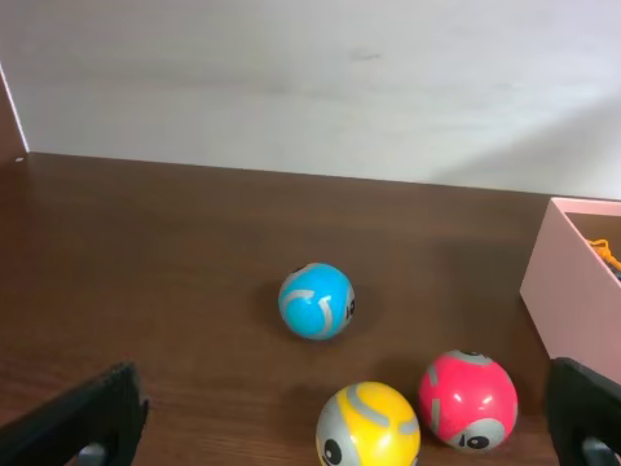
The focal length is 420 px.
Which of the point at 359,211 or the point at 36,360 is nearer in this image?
the point at 36,360

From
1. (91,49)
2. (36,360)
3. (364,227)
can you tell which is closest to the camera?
(36,360)

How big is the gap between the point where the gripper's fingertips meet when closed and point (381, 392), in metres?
0.158

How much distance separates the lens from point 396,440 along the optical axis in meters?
0.218

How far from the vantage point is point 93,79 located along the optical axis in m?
0.643

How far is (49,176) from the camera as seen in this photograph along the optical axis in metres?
0.635

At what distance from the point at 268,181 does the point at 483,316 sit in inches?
14.40

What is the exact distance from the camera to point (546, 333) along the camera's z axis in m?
0.332

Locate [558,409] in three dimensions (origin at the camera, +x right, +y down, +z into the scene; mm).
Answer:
(53, 38, 85)

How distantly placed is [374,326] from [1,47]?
26.63 inches

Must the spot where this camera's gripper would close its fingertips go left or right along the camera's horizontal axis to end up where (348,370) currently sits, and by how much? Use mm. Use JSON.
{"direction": "right", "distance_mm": 22}

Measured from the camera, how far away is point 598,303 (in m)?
0.264

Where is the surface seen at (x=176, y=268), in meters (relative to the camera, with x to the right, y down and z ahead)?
(-0.134, 0.036, 0.437)

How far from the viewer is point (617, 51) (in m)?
0.490

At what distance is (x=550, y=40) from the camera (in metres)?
0.500

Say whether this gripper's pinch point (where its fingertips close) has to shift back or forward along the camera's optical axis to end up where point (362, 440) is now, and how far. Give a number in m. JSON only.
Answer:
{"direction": "forward", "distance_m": 0.120}

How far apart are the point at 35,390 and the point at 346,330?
22.8 centimetres

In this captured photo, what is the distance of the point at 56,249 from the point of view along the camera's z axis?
1.541ft

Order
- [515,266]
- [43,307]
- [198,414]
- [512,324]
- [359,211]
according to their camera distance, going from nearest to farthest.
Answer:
[198,414], [512,324], [43,307], [515,266], [359,211]

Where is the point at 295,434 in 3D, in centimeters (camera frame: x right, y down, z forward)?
(-0.9, 13.1, 27.3)

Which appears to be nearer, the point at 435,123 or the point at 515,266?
the point at 515,266

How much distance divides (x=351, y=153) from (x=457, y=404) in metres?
0.442

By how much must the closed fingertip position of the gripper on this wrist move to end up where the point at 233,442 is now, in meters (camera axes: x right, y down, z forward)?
(-0.056, 0.098, 0.175)

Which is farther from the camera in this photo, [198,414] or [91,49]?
[91,49]

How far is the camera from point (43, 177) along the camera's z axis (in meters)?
0.635

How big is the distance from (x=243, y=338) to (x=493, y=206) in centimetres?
38.8

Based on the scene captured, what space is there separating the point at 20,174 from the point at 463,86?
64.2 cm
